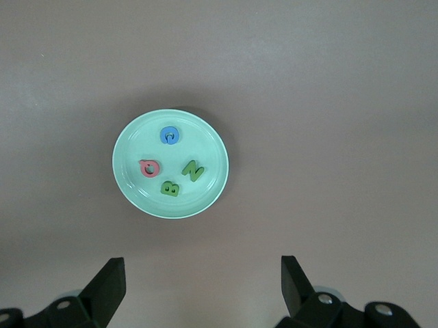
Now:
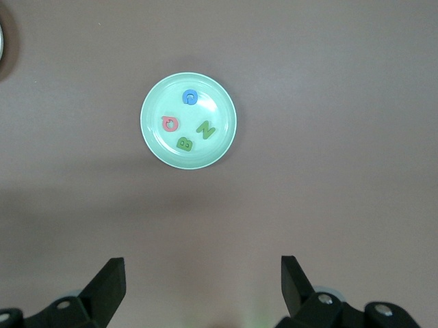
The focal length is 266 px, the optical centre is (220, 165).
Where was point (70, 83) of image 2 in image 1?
[20, 132]
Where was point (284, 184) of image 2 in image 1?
[289, 219]
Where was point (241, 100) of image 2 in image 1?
[231, 132]
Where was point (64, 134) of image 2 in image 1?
[27, 191]
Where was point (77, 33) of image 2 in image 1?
[16, 71]
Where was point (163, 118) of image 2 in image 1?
[140, 162]
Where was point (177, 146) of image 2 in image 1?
[161, 192]
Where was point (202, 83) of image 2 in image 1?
[182, 118]
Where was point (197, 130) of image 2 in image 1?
[183, 172]
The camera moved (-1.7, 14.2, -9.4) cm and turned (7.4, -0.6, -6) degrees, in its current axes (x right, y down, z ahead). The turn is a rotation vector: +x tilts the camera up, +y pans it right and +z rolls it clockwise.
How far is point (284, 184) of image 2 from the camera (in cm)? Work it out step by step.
Match in image 1: (289, 219)
Lens distortion: small
With the camera's turn undone = (289, 219) rotated by (-7.4, 0.6, 6) degrees = (287, 264)
Shift in y = 264 - 184 = 80 px
Pixels from centre = 264 - 165 = 99 px
Depth = (focal length × move down - pixels from centre × move ahead) / shift = (266 × 14.2 - 99 × (-9.4)) / 80 = (3777.2 - (-930.6)) / 80 = 4707.8 / 80 = 58.8 cm
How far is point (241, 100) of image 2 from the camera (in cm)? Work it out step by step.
Match in image 1: (231, 132)
Lens distortion: small
With the camera's turn undone = (231, 132) rotated by (-7.4, 0.6, 6) degrees = (235, 168)
Shift in y = 168 - 100 = 68 px
Pixels from centre = 168 - 165 = 3 px
Depth = (focal length × move down - pixels from centre × move ahead) / shift = (266 × 14.2 - 3 × (-9.4)) / 68 = (3777.2 - (-28.2)) / 68 = 3805.4 / 68 = 56.0 cm
